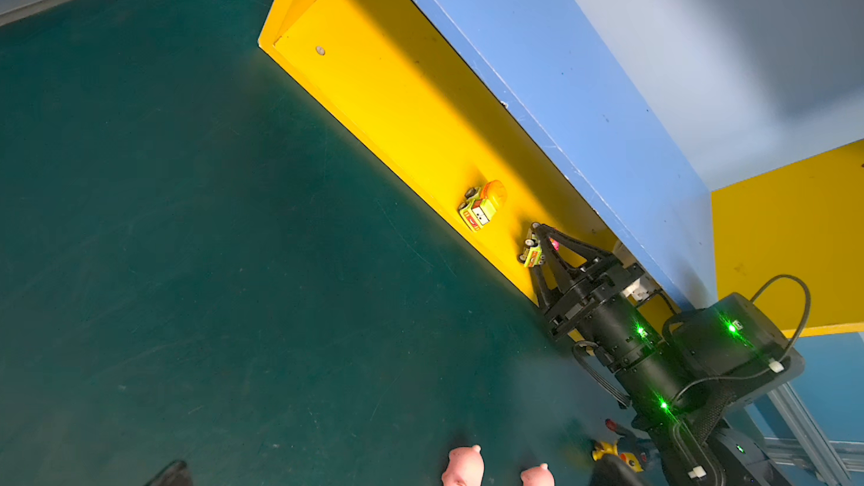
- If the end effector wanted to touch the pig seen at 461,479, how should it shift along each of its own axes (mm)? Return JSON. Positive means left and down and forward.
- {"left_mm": -56, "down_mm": 219, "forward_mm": 144}
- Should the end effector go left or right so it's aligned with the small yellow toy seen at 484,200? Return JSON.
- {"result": "right"}
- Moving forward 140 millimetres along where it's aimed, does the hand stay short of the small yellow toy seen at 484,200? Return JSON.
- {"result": true}
